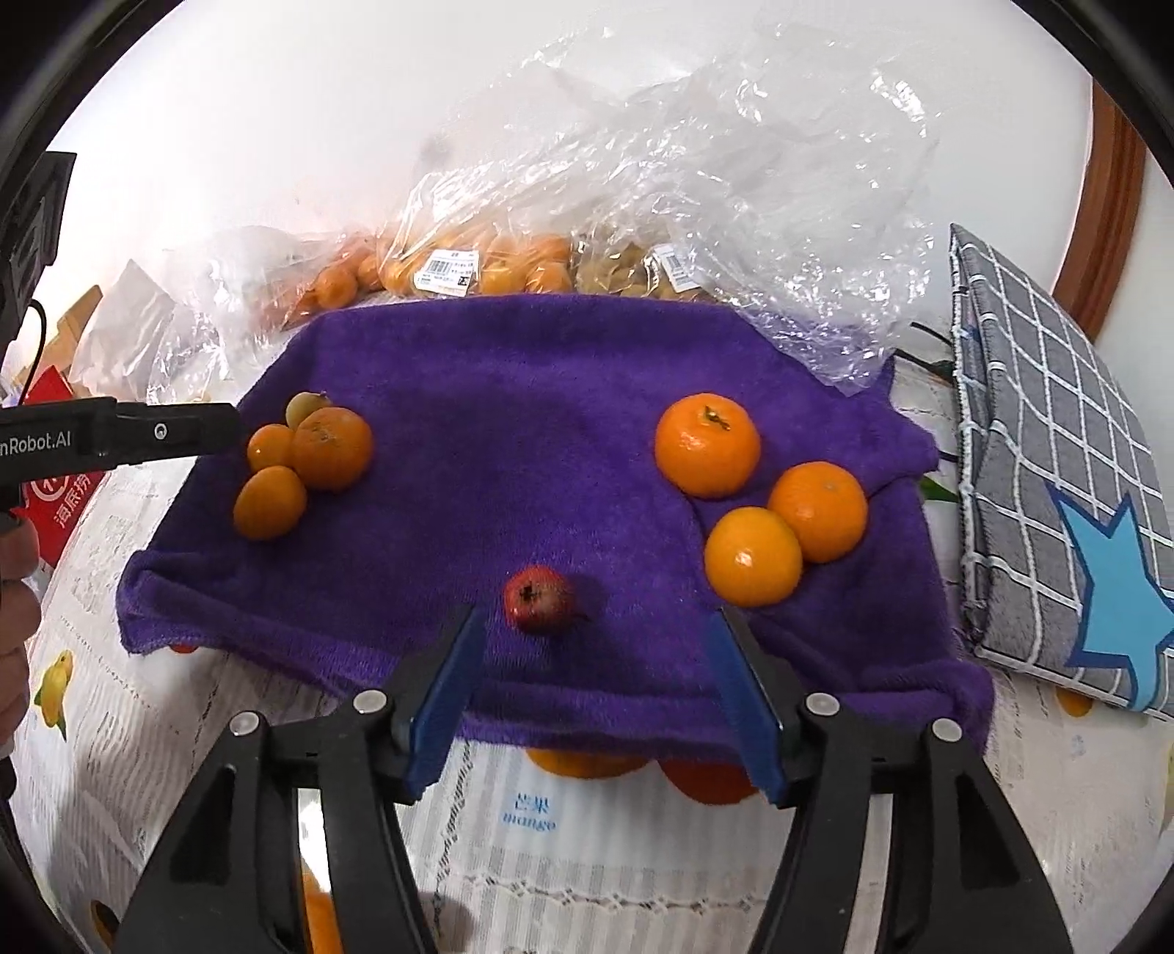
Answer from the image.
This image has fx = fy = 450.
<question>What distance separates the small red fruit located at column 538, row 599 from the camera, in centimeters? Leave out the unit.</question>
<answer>13.9</answer>
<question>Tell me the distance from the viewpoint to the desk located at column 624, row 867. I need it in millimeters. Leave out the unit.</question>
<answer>104</answer>
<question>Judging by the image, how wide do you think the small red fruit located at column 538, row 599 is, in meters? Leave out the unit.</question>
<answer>0.022</answer>
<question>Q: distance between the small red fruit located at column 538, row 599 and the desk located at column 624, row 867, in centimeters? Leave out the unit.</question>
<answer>9.2</answer>
